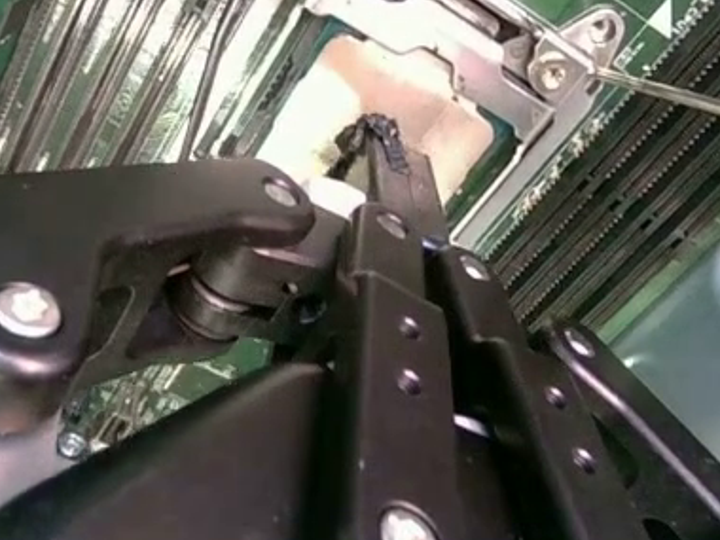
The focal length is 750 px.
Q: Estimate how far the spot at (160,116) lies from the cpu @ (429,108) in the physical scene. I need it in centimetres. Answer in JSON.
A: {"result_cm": 6.0}
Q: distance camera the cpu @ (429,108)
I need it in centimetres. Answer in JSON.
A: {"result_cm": 16.3}
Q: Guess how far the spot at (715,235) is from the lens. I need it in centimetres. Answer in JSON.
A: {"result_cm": 19.2}
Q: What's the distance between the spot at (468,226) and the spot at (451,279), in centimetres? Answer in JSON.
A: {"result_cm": 6.1}
